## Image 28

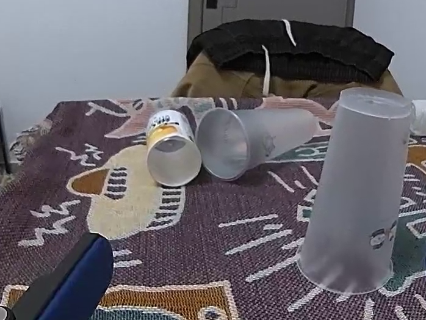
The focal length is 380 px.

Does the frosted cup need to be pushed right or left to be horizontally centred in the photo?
Left.
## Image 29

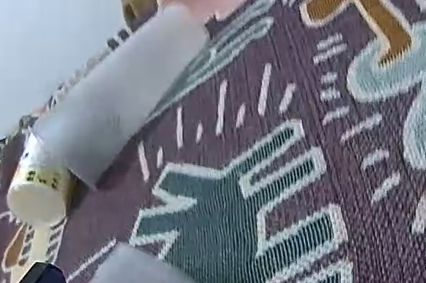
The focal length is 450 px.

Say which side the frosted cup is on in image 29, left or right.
Left.
